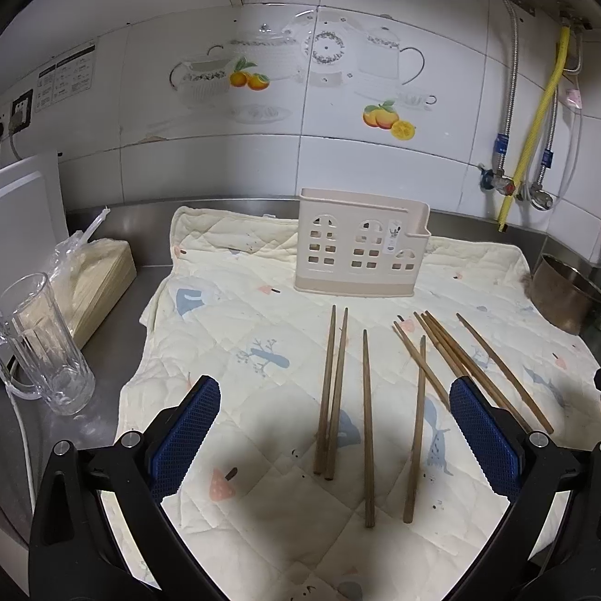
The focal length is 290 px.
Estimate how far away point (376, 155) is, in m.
0.450
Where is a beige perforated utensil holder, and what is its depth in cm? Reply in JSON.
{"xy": [361, 244], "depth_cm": 38.6}
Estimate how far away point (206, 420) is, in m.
0.091
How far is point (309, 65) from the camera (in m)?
0.341
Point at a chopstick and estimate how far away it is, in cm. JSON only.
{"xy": [516, 382], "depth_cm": 29.8}
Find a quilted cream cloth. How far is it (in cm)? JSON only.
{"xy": [271, 530], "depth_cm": 15.3}
